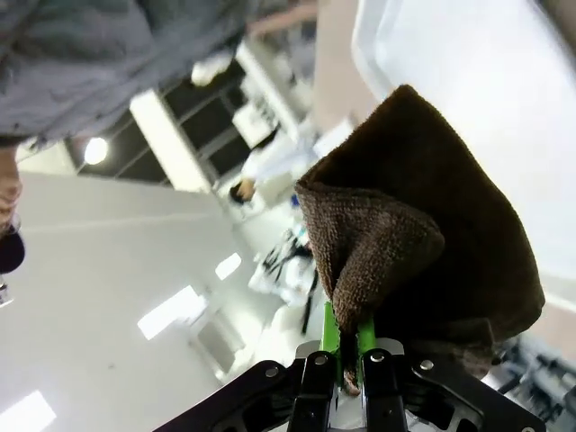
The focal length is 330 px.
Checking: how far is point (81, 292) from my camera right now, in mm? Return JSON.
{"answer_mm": 1951}

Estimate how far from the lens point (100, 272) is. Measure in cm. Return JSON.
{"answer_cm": 225.9}

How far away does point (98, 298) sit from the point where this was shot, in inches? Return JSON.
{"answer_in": 82.0}

